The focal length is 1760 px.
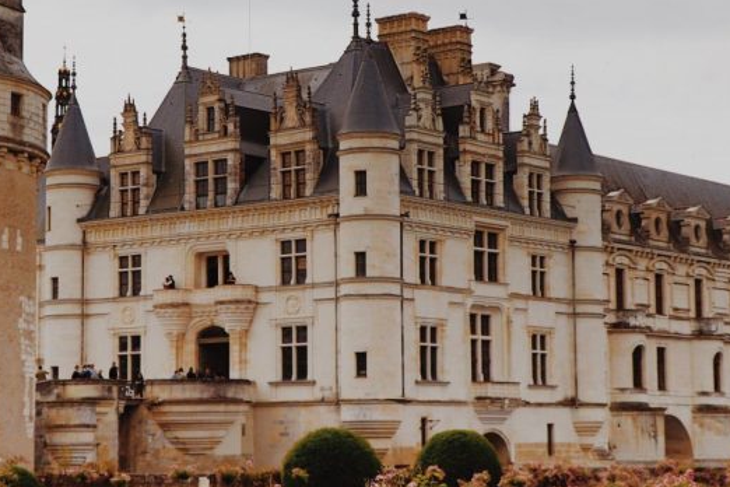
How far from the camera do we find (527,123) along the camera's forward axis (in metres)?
53.2

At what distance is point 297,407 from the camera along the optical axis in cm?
4765

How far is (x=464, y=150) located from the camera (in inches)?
1978

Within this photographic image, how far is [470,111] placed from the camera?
50459mm

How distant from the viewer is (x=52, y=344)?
52.7 m

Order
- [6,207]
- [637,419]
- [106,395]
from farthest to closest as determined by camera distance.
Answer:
[637,419] → [106,395] → [6,207]

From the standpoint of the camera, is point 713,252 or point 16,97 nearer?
point 16,97

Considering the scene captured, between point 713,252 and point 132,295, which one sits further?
point 713,252

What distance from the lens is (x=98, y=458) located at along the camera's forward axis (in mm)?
45311

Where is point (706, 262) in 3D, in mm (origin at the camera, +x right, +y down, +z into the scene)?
(12160, 664, 63346)

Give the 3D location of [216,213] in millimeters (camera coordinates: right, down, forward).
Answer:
(-4189, -844, 49534)

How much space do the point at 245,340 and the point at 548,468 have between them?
10.1 meters

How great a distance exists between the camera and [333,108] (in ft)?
163

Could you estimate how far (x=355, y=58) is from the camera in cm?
5067

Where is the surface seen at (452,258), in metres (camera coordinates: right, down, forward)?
(2.43, 0.41, 49.22)

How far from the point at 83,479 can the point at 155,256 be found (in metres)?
14.0

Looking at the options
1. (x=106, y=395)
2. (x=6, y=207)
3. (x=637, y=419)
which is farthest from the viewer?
(x=637, y=419)

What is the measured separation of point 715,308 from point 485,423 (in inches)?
667

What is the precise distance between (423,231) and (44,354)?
41.7 ft

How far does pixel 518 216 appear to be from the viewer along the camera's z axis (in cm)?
5167

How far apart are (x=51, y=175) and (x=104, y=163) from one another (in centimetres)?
240

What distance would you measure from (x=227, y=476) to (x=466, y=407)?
9854 millimetres

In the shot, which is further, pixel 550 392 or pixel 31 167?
pixel 550 392
